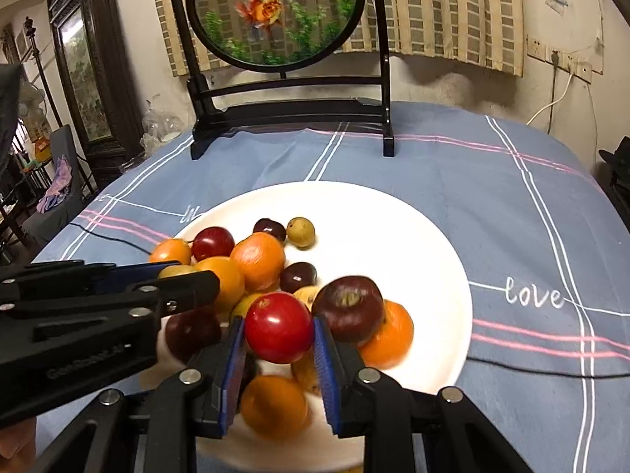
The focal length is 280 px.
(1) Assuming they are the same real size, which would fill more of this camera's frame, the red tomato at (278, 324) or the bright red fruit at (212, 242)? Answer in JSON.
Solution: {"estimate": "the red tomato"}
(2) Suppose a fan blew on the bright red fruit at (212, 242) from the side that faces the centre of the picture. Which way would it get pushed, left or right? Answer in JSON.
Solution: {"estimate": "left"}
